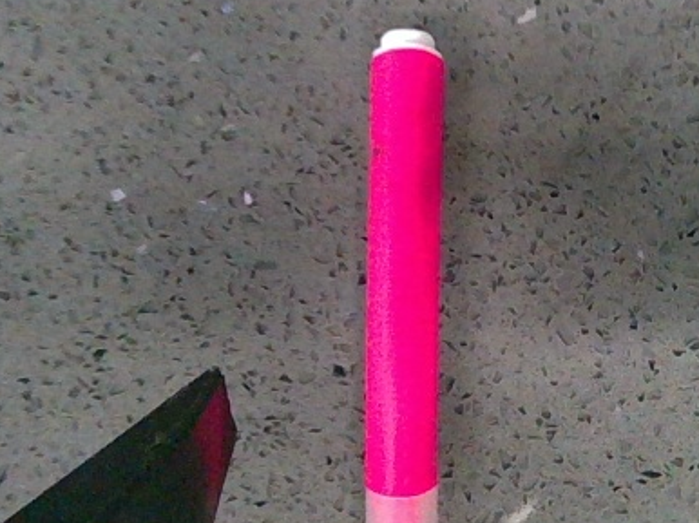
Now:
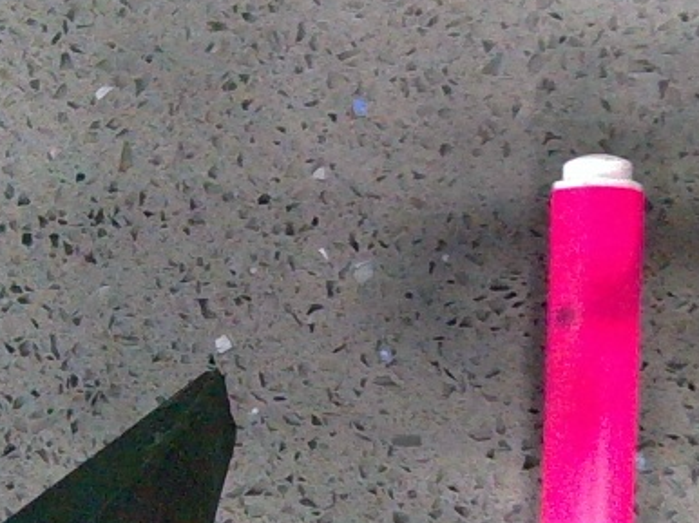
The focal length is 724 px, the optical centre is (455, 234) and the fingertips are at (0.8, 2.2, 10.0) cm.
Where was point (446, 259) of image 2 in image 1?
[295, 122]
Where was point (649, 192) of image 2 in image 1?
[454, 63]
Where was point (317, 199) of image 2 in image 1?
[193, 78]
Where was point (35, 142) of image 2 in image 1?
out of view
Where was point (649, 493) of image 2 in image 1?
[458, 300]
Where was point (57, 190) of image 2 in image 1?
out of view
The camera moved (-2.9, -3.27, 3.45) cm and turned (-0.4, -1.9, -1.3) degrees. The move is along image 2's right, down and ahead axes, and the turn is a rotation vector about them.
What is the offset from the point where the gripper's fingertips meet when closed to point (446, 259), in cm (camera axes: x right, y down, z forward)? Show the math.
In image 1: (295, 122)
Lens distortion: small
Without the rotation = (295, 122) rotated by (0.4, 1.9, 1.3) degrees = (322, 114)
Parallax in y = 114 - 259 = -145 px
Pixels from centre = 114 - 234 = -120 px
Depth = (focal length × move down - pixels from centre × move ahead) / parallax = (724 × (-3.27) - (-120) × 3.45) / (-145) = (-2367.48 - (-414)) / (-145) = -1953.48 / (-145) = 13.5 cm
Right of the camera = (x - centre x) × depth / focal length = (446 - 455) × 13.5 / 724 = -0.2 cm
Down from the camera = (y - centre y) × depth / focal length = (259 - 234) × 13.5 / 724 = 0.5 cm
From the fingertips = (right, down, depth) - fingertips = (-0.2, 0.5, 13.5) - (0.8, 2.2, 10.0) = (-1.0, -1.7, 3.5) cm
Would the fingertips close on that exact spot? no
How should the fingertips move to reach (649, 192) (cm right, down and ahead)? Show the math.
In image 1: (454, 63)
Lens distortion: small
Without the rotation = (454, 63) rotated by (0.4, 1.9, 1.3) degrees = (482, 58)
Parallax in x = 482 - 649 = -167 px
Pixels from centre = 482 - 455 = 27 px
Depth = (focal length × move right - pixels from centre × move ahead) / parallax = (724 × (-2.9) - 27 × 3.45) / (-167) = (-2099.6 - 93.15) / (-167) = -2192.75 / (-167) = 13.1 cm
Right of the camera = (x - centre x) × depth / focal length = (649 - 455) × 13.1 / 724 = 3.5 cm
Down from the camera = (y - centre y) × depth / focal length = (192 - 234) × 13.1 / 724 = -0.8 cm
From the fingertips = (right, down, depth) - fingertips = (3.5, -0.8, 13.1) - (0.8, 2.2, 10.0) = (2.7, -3.0, 3.1) cm
Would the fingertips close on that exact spot? no
